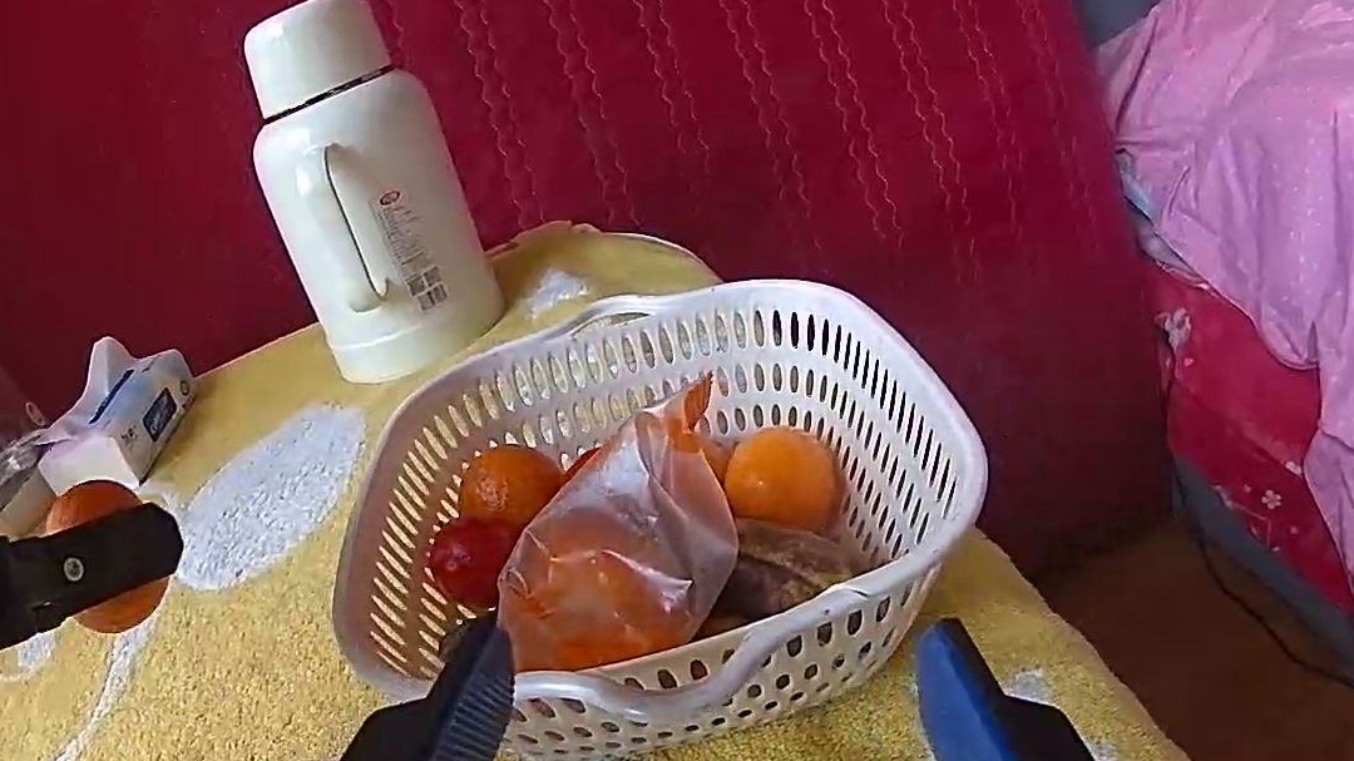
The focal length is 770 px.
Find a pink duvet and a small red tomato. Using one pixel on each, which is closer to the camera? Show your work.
Pink duvet: pixel (1340, 141), depth ≈ 61.4 cm
Small red tomato: pixel (469, 554), depth ≈ 21.8 cm
Comparison: 21.8 < 61.4
Closer to the camera: small red tomato
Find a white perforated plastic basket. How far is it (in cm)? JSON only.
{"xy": [790, 350], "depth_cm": 27.8}
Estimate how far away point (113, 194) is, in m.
0.726
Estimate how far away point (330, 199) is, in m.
0.381
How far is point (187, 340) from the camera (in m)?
0.805
